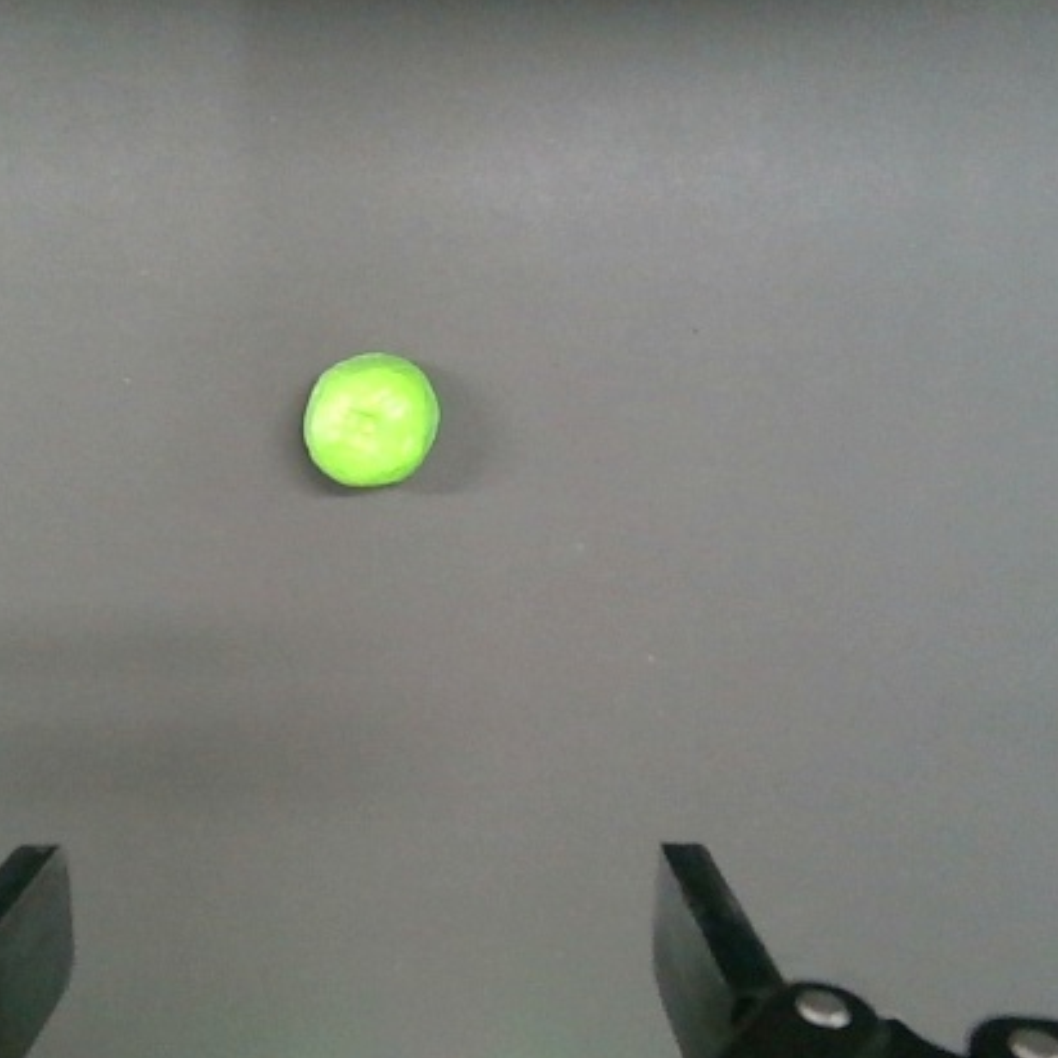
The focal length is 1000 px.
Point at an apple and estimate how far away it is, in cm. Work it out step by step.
Location: (371, 420)
Opposite edges: (371, 353), (371, 487)
Apparent size = 487 - 353 = 134 px
Physical size ≈ 7.2 cm
Distance from the camera = focal length × physical size / apparent size = 1000 × 7.2 / 134 = 53.7 cm
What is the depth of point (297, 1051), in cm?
67.9
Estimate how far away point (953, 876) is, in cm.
65.2
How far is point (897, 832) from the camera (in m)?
0.646
